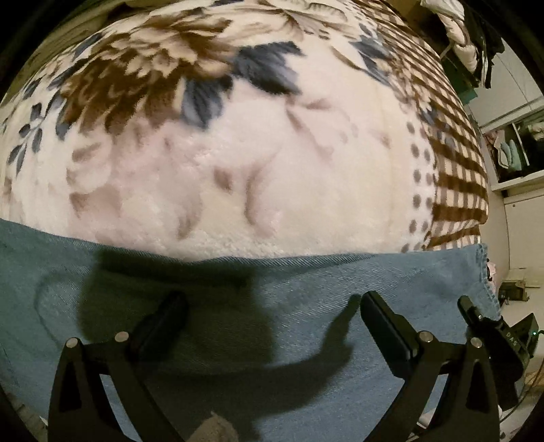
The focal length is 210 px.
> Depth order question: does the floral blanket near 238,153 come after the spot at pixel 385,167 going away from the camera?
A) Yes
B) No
B) No
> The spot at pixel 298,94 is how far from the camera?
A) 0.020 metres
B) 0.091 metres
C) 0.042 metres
B) 0.091 metres
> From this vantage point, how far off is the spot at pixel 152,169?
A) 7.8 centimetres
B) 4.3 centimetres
A) 7.8 centimetres
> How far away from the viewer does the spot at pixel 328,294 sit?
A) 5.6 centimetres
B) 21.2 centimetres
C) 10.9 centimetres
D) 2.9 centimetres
C) 10.9 centimetres
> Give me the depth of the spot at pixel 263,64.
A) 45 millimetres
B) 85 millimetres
B) 85 millimetres
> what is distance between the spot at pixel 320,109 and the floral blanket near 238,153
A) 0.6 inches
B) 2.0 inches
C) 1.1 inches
B) 2.0 inches
